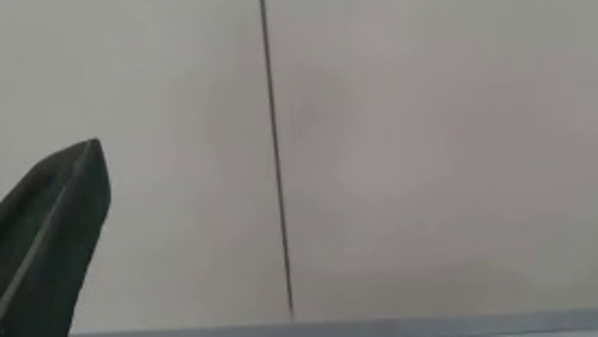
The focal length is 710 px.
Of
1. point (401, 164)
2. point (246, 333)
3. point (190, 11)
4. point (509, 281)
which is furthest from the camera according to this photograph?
point (246, 333)

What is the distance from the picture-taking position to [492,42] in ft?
1.812

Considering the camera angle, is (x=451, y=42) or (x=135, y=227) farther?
(x=135, y=227)

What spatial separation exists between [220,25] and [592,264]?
459 millimetres

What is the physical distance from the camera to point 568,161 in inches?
24.92

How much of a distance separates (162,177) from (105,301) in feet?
0.606

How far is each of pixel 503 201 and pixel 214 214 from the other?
272 millimetres

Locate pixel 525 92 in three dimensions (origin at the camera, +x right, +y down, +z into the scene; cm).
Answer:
(18.7, -6.3, 58.3)

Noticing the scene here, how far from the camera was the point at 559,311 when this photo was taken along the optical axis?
0.839 m

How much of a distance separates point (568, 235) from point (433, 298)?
0.155 metres

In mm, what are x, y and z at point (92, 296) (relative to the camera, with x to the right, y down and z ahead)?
(-215, 134, 739)

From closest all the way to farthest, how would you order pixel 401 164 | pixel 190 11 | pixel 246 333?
1. pixel 190 11
2. pixel 401 164
3. pixel 246 333

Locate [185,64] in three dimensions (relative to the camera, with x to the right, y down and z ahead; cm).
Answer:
(-8.8, -8.1, 56.0)

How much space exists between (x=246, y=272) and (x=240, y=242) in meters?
0.044

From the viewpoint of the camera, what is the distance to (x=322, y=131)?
0.606m

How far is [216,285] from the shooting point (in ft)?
2.387

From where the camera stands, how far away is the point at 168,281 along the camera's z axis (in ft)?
2.366

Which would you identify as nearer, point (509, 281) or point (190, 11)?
point (190, 11)

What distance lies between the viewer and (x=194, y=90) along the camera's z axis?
1.886 feet

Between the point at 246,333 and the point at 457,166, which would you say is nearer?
the point at 457,166

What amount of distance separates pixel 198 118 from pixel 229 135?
0.099 feet

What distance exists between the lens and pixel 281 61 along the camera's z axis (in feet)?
1.838

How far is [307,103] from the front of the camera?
58.6 cm
